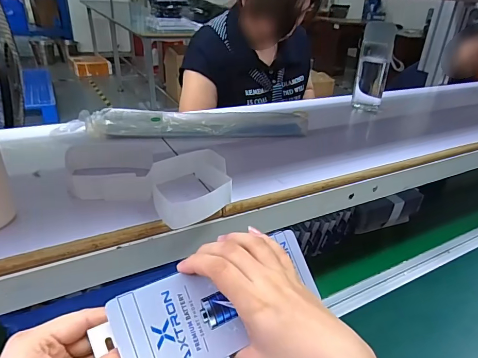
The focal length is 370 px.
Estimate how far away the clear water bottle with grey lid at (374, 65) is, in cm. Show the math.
Opposite edges: (382, 21), (365, 110)
Real size ≈ 17.9 cm
Apparent size = sqrt((382 - 365)^2 + (110 - 21)^2) = 91 px
Depth = focal length * real size / apparent size = 370 * 17.9 / 91 = 72.8 cm
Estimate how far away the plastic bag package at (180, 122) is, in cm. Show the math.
Opposite edges: (64, 124), (307, 122)
Real size ≈ 38.0 cm
Apparent size = sqrt((307 - 64)^2 + (124 - 122)^2) = 243 px
Depth = focal length * real size / apparent size = 370 * 38.0 / 243 = 57.9 cm
